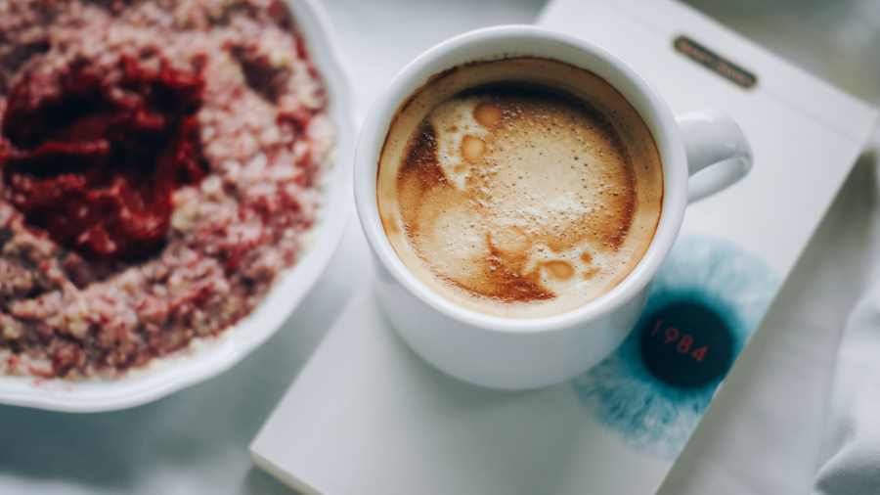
Checking point 156,76 against the coffee cup handle located at 713,152, the farther from the camera turns out to be point 156,76.
Measured from the camera, the white ceramic coffee cup located at 580,325 is 362mm away.
The picture puts point 43,43 at a depth of 472mm.
From the lens, point 618,426 is about 429mm away.
